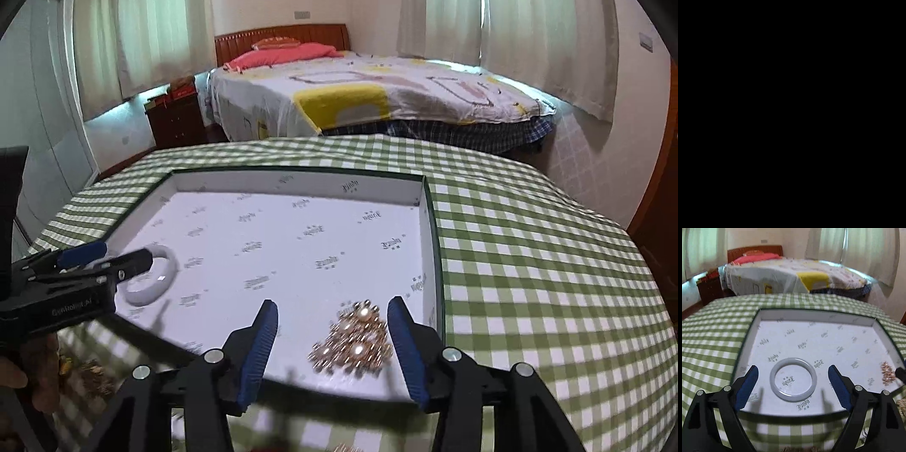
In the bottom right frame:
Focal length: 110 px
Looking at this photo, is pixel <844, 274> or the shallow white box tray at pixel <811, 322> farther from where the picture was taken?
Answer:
Pixel <844, 274> is the more distant one.
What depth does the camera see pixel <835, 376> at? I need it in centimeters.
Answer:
The depth is 9.4 cm.
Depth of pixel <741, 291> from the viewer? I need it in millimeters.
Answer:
943 mm from the camera.
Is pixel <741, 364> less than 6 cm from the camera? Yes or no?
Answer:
no
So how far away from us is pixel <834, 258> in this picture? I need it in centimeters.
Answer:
Close to 124.6 cm.
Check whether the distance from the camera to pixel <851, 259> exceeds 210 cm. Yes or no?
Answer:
no
